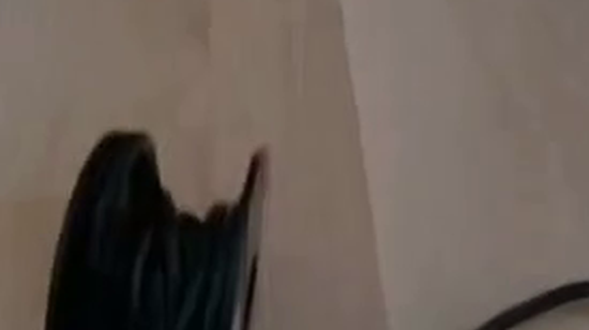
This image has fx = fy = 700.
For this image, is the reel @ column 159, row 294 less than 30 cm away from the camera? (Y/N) Y
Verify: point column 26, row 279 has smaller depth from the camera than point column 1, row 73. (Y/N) Y
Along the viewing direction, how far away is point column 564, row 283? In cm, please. 19.0 cm
